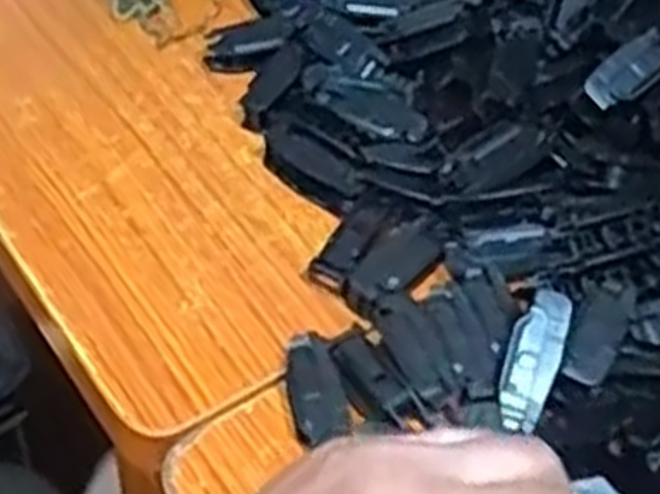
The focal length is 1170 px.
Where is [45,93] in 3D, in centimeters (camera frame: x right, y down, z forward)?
(-12.4, -6.7, 50.4)

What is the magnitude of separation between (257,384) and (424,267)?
0.078 m

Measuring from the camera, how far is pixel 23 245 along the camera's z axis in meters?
0.461

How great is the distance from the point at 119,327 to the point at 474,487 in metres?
0.173

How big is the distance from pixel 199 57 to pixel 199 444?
197mm

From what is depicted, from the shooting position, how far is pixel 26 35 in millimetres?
533

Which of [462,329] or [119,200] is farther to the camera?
[119,200]

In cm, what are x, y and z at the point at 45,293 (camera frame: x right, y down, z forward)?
(-10.9, 1.8, 44.5)

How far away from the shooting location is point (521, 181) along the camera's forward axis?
452mm

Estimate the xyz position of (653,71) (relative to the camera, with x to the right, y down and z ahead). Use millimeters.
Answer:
(122, -67, 448)

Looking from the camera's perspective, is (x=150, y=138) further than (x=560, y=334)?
Yes

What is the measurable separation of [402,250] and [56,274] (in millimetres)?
134

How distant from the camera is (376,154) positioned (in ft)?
1.585

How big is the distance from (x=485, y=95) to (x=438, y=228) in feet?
0.184

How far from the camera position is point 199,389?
423mm

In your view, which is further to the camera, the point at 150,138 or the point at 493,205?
the point at 150,138

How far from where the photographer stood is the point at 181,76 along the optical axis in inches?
20.56

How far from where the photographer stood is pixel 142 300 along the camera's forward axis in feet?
1.462

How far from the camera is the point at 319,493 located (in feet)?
1.021

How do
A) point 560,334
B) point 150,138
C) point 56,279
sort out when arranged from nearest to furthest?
point 560,334
point 56,279
point 150,138

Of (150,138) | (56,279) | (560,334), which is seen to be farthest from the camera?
(150,138)

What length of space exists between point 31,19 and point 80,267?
0.150m

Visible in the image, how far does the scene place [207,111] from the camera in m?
0.510
